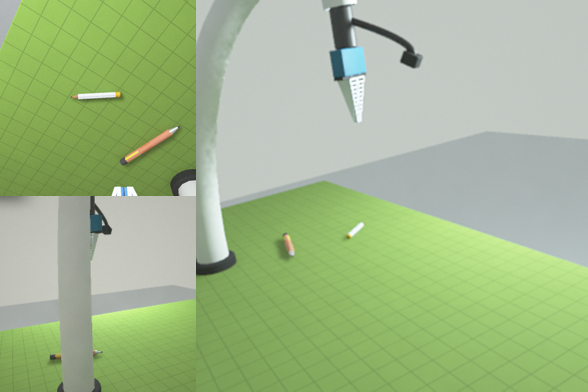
quick check: the spot at pixel <109, 187> or the marker at <148, 145> closer to cam?
The marker at <148, 145>.
Is distance camera to the spot at pixel <25, 127> smaller than 0.8 metres? Yes or no?
Yes.
Find the distance between the pencil at <97, 95> and the camera.
About 0.39 metres.
What depth does the camera see the spot at pixel <98, 3> at?
About 0.33 metres.
Given the spot at pixel <183, 32> and the spot at pixel <63, 170>, return the one closer to the camera.
The spot at pixel <183, 32>.
Out of the spot at pixel <93, 108> and the spot at pixel <97, 162>, which is closer in?
The spot at pixel <93, 108>.
